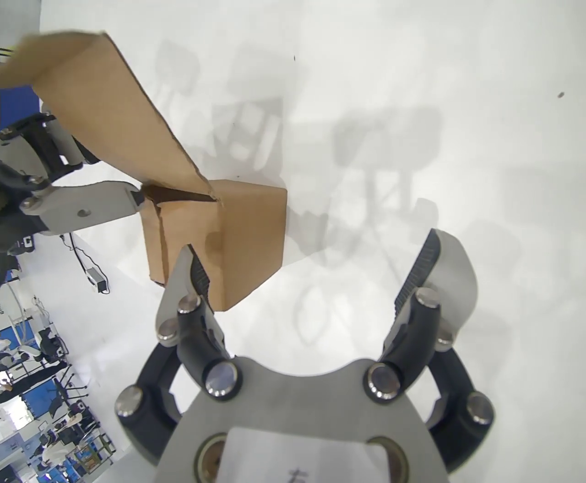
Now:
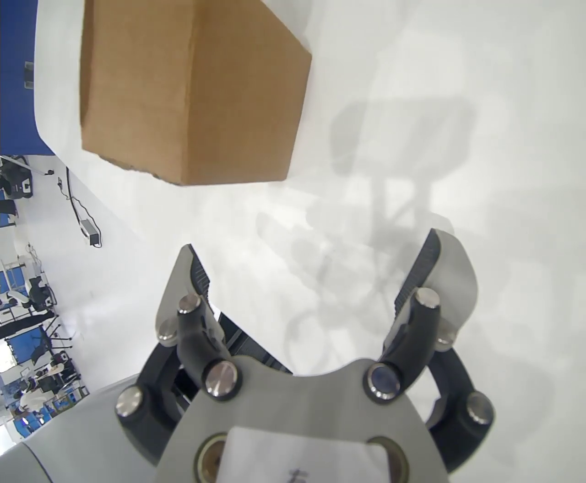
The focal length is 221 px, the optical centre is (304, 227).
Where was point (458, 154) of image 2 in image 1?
[386, 260]
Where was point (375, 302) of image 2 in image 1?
[354, 351]
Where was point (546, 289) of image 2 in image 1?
[458, 340]
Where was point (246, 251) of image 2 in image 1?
[258, 318]
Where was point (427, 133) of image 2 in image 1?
[366, 247]
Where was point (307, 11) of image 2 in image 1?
[277, 165]
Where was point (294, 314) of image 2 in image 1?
[301, 361]
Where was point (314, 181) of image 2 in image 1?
[300, 272]
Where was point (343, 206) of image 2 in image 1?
[322, 289]
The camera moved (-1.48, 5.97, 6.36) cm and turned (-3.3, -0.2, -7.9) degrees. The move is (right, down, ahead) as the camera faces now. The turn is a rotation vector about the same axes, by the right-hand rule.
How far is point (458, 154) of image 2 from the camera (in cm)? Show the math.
In image 1: (386, 260)
Lens distortion: small
Without the rotation = (386, 260) rotated by (3.3, 0.2, 7.9) degrees = (382, 258)
Shift in y = 258 - 154 = 104 px
Pixels from centre = 258 - 227 = 31 px
Depth = (focal length * move down - pixels from centre * move ahead) / shift = (221 * 5.97 - 31 * 6.36) / 104 = (1319.37 - 197.16) / 104 = 1122.21 / 104 = 10.8 cm
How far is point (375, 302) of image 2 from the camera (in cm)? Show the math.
In image 1: (354, 351)
Lens distortion: small
Without the rotation = (354, 351) rotated by (3.3, 0.2, 7.9) degrees = (337, 340)
Shift in x = 337 - 375 = -38 px
Pixels from centre = 337 - 304 = 33 px
Depth = (focal length * move right - pixels from centre * move ahead) / shift = (221 * (-1.48) - 33 * 6.36) / (-38) = (-327.08 - 209.88) / (-38) = -536.96 / (-38) = 14.1 cm
